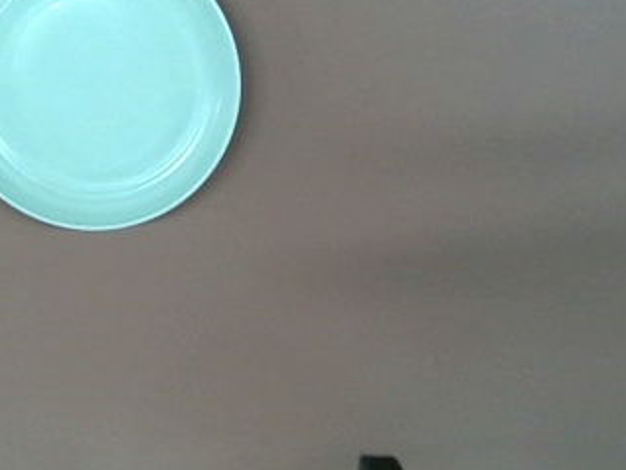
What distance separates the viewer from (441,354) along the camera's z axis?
2.030ft

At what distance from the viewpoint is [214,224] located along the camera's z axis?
21.88 inches

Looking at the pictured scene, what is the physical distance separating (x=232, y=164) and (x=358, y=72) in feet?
0.36

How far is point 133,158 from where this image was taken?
52.7cm

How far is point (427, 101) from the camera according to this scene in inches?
21.79

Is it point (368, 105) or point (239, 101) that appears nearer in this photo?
point (239, 101)

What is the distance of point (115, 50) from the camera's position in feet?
1.65

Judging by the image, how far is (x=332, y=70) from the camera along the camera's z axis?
535 mm

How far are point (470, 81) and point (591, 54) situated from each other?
0.281 feet

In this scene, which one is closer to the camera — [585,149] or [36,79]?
[36,79]

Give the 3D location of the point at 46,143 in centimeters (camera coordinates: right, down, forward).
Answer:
(-18.6, -6.4, 51.2)

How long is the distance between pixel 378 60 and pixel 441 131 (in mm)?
70

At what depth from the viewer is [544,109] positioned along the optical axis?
569 millimetres

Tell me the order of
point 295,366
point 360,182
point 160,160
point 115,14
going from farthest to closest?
point 295,366 > point 360,182 > point 160,160 > point 115,14

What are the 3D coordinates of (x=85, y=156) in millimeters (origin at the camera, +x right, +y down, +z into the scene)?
(-160, -55, 520)

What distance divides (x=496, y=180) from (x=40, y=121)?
330mm

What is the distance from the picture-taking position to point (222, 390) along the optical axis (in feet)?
1.97
